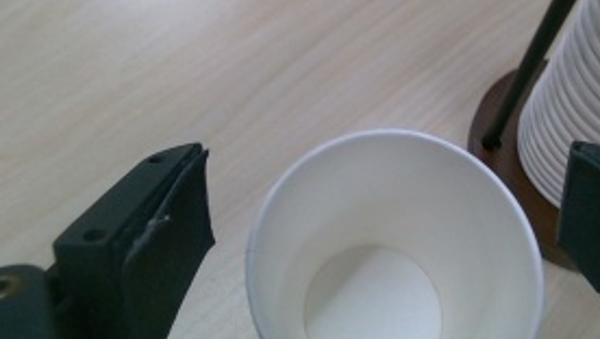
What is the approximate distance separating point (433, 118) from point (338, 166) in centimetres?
10.2

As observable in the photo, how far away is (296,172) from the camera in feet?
0.42

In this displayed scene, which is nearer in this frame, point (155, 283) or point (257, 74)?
point (155, 283)

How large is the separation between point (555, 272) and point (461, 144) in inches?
2.66

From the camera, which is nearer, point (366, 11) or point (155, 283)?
point (155, 283)

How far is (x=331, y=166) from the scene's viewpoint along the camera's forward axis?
139 millimetres

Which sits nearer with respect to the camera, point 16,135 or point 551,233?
point 551,233

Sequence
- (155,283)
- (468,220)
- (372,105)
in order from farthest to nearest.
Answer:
(372,105), (468,220), (155,283)

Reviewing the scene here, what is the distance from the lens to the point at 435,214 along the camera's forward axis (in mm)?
155

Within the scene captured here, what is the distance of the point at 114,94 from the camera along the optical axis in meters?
0.24

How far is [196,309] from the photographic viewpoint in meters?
0.19

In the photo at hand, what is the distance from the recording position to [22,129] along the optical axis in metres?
0.23

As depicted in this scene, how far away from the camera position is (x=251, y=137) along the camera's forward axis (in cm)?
22.5

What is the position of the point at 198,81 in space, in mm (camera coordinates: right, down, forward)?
(-51, -45, 242)

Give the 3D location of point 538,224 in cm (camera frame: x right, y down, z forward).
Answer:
(9.7, 2.3, 18.7)

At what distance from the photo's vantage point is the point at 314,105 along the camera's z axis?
231 millimetres

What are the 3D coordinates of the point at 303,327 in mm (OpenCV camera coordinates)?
(2, 60, 184)

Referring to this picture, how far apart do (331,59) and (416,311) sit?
0.427 feet

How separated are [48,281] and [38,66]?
0.720 feet

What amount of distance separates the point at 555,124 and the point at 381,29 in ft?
0.38

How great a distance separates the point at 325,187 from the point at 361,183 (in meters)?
0.01

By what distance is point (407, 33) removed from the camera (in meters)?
0.25

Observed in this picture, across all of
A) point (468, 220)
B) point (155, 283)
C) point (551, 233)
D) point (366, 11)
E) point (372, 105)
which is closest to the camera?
point (155, 283)
